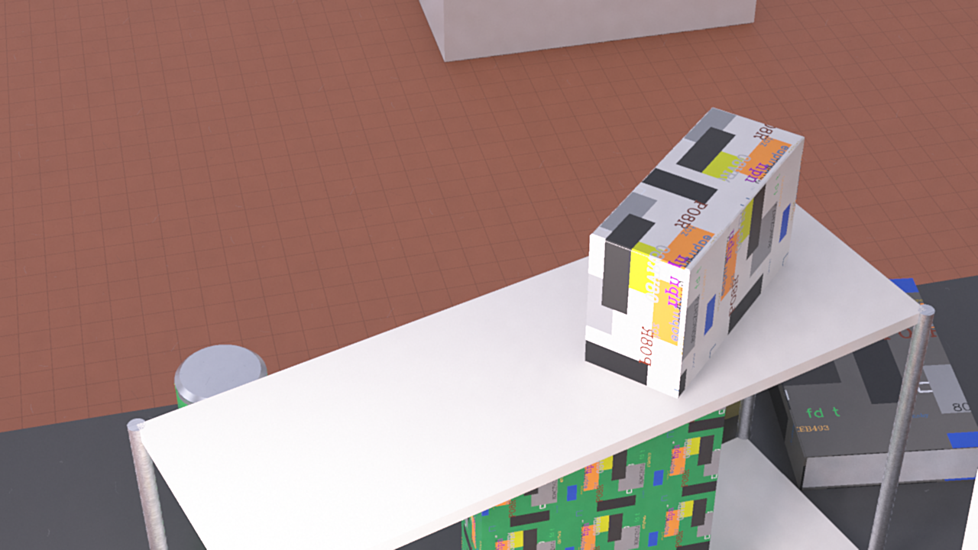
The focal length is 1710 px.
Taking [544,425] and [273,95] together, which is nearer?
[544,425]

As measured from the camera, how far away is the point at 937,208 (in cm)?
278.0

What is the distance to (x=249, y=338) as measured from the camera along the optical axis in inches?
99.57

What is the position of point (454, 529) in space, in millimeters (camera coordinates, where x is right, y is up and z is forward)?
(-25, -189, 1269)

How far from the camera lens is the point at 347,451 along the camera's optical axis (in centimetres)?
98.3

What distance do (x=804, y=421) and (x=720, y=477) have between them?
0.079m

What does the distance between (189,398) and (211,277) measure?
145.4 cm

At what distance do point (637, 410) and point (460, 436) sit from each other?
0.107 m

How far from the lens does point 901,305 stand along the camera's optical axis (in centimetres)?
108.4

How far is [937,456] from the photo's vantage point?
1.292m

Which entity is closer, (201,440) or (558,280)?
(201,440)

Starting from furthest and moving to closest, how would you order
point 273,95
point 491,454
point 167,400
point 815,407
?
point 273,95 → point 167,400 → point 815,407 → point 491,454

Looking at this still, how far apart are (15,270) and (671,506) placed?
176.2cm

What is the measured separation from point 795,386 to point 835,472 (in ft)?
0.263

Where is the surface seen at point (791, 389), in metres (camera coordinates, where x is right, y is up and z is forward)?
(0.236, -0.090, 1.335)

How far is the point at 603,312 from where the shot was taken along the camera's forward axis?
101.0 centimetres

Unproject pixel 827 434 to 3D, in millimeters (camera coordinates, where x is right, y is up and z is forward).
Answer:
(257, -121, 1296)

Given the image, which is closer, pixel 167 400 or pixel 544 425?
pixel 544 425

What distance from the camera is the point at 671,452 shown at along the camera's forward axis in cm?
109.3

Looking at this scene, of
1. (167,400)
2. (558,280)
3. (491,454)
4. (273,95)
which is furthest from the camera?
(273,95)

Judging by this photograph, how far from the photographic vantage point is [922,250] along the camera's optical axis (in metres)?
2.693

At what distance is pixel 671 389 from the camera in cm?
101.4

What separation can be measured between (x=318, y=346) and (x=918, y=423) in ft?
4.400
